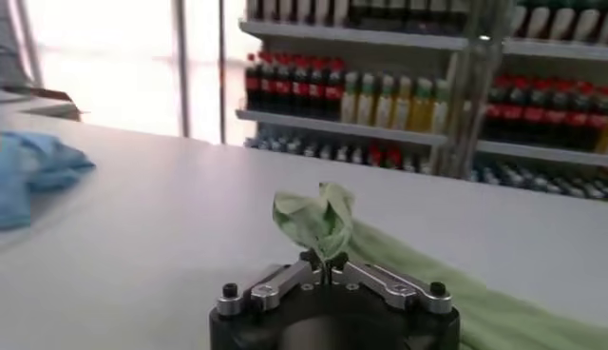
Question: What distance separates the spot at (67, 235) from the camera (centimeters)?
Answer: 35 centimeters

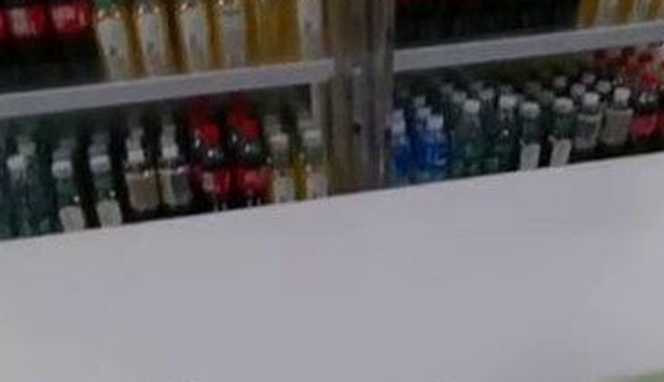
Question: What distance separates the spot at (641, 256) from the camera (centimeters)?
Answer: 42 centimeters

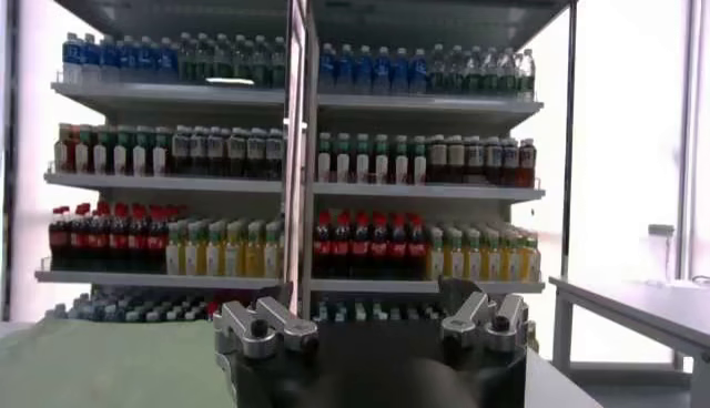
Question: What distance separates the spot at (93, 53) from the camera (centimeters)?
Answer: 138 centimeters

